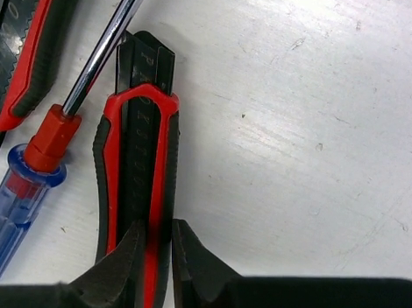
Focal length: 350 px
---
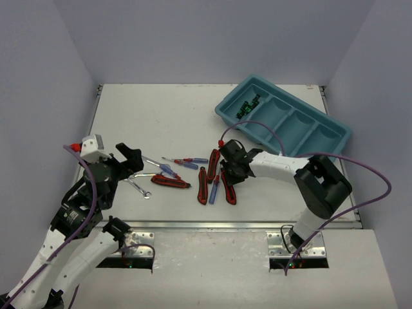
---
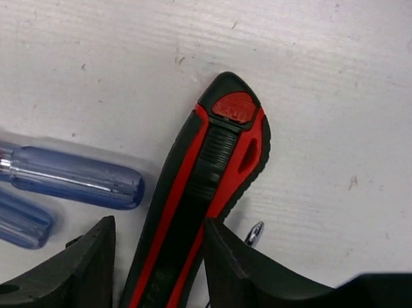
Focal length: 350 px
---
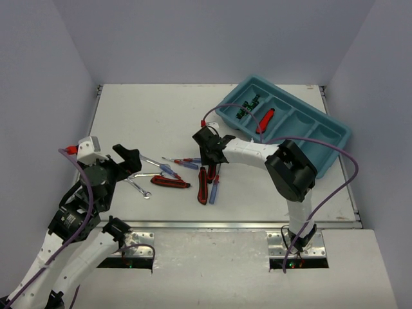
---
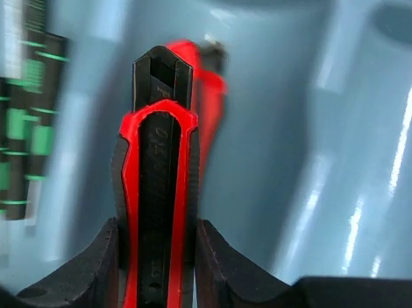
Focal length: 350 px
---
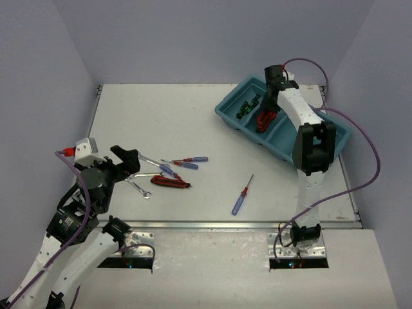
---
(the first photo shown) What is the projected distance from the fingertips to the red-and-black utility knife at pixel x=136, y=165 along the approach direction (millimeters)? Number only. 10
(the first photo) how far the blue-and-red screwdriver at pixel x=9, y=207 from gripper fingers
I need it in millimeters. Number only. 62
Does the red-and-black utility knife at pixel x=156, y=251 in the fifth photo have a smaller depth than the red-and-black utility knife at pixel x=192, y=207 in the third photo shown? Yes
